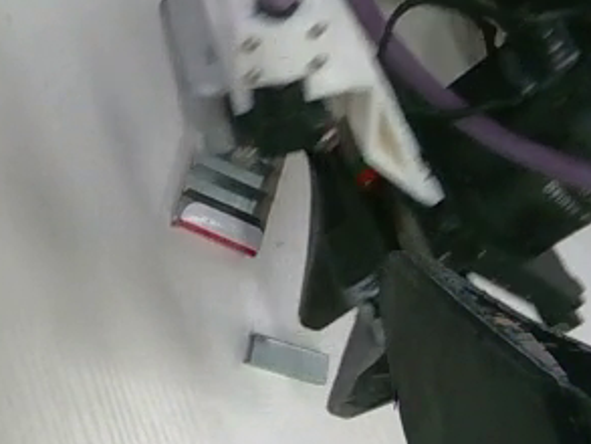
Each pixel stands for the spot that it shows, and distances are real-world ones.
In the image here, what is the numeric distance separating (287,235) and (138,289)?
2.98 inches

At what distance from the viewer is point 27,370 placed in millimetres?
331

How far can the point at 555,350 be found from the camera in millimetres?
106

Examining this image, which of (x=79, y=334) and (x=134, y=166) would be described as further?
(x=134, y=166)

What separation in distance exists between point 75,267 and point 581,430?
286mm

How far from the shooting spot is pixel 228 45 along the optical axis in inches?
7.42

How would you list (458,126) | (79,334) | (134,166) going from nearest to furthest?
1. (458,126)
2. (79,334)
3. (134,166)

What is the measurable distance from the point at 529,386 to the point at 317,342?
300 millimetres

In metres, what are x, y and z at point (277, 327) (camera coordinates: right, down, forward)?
(-0.010, 0.045, 0.386)

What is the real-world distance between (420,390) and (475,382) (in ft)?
0.070

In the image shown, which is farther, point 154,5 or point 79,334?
point 154,5

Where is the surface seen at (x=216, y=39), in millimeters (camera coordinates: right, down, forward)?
(-18, -41, 193)

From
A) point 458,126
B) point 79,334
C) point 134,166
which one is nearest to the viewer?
point 458,126

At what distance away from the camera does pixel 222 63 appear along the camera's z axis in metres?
0.191

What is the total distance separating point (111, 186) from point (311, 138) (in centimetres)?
17.4

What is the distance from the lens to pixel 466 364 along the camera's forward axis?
113 millimetres

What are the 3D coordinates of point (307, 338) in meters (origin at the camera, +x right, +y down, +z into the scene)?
(0.003, 0.050, 0.390)

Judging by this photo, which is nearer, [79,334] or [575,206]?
[575,206]

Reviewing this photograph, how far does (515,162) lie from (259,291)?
0.532ft

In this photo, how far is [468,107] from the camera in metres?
0.251

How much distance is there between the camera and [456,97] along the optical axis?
257mm

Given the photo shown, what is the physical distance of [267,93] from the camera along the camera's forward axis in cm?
19.4

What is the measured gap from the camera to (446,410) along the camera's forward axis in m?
0.122
